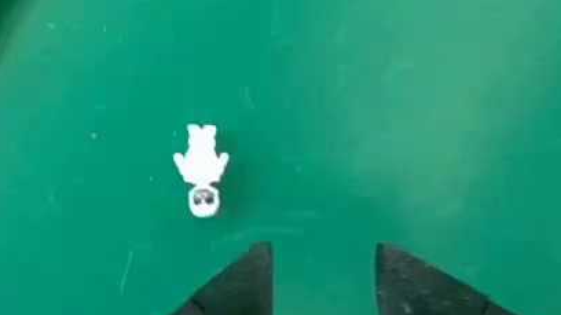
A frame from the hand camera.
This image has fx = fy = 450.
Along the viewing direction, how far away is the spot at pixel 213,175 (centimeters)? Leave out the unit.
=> 18.3
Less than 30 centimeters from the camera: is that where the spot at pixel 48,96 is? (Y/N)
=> Y
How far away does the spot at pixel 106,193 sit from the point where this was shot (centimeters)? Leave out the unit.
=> 18.5
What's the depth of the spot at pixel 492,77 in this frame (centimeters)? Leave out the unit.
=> 18.9
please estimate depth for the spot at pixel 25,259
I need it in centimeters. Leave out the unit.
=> 18.4
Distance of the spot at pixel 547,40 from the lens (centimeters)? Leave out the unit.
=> 19.0
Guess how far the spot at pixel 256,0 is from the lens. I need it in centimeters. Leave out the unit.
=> 18.7
